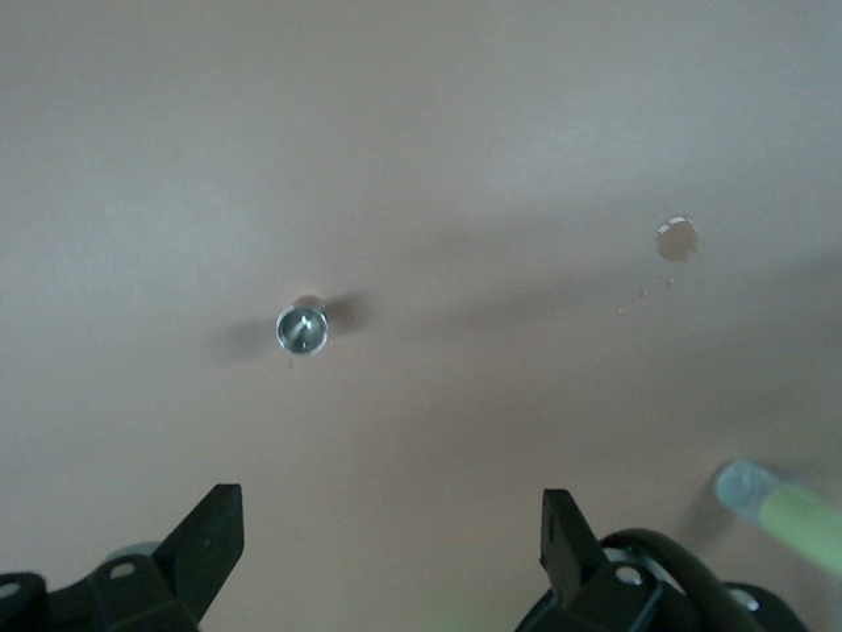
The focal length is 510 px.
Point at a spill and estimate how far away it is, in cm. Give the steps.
Pixel: (676, 236)
Edges: (677, 216), (677, 261)
Size in pixels = 261 - 216 = 45 px
Physical size ≈ 5.8 cm
Depth = focal length · physical size / size in pixels = 510 · 5.8 / 45 = 65.7 cm
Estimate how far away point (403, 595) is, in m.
0.680
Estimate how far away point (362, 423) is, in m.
0.631
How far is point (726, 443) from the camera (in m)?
0.734
